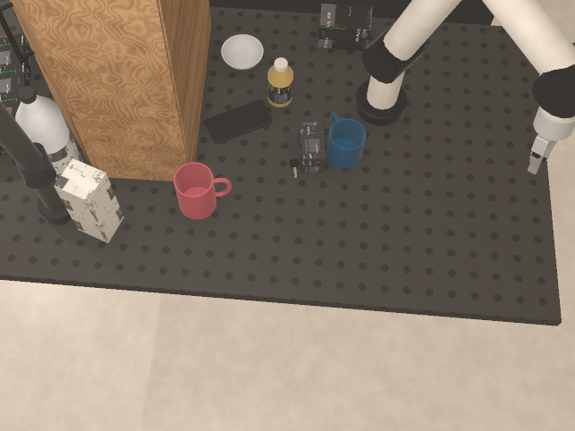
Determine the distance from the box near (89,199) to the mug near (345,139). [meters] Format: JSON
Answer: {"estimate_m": 0.61}
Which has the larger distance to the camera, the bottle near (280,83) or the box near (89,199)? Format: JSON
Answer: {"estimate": "bottle"}
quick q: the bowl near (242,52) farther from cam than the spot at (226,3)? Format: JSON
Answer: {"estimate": false}
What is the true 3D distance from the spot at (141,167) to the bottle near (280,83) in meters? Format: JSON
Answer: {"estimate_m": 0.36}
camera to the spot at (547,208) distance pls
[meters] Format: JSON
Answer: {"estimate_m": 1.64}
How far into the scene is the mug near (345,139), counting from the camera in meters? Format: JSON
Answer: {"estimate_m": 1.70}
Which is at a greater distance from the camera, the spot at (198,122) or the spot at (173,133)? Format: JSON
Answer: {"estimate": "spot at (198,122)"}
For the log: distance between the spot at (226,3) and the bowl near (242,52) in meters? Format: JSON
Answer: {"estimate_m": 0.60}
